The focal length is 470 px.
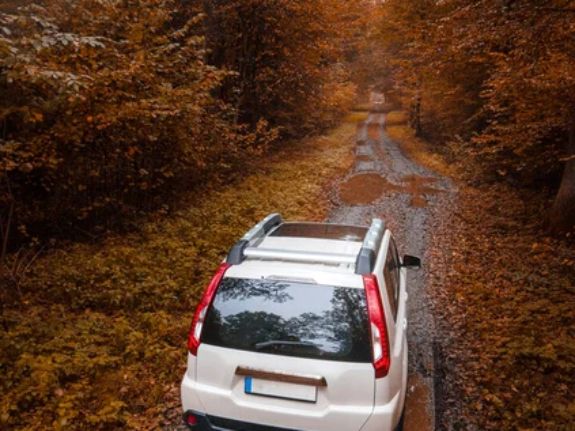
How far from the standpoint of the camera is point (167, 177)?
11469mm

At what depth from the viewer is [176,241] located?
9.47m

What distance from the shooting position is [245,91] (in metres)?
19.1

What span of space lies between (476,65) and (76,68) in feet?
52.5

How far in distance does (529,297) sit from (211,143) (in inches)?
334

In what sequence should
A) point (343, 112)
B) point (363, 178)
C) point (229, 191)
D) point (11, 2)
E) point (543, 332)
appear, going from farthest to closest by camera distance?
point (343, 112) → point (363, 178) → point (229, 191) → point (11, 2) → point (543, 332)

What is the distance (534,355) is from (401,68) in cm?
2606

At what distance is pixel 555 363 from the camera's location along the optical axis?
19.5 ft

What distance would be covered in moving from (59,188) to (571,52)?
11.5 meters

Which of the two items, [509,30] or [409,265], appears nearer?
[409,265]

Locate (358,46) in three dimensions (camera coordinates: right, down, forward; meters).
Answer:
(5.38, -13.11, 38.59)

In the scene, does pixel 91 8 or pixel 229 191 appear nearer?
pixel 91 8

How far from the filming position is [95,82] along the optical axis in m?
7.19

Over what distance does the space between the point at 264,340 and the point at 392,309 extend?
140cm

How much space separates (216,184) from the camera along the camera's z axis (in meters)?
13.8

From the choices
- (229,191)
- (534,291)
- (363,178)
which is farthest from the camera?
(363,178)

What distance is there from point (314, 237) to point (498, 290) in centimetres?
462

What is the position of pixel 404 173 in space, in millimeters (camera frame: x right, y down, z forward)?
(4595, -1637, 19501)

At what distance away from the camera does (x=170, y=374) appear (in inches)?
221

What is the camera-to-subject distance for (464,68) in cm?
1992

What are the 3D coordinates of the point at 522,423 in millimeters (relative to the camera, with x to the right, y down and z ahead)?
(2439, 2182, 5036)

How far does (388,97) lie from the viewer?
47748mm

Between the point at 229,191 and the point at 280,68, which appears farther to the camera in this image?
the point at 280,68
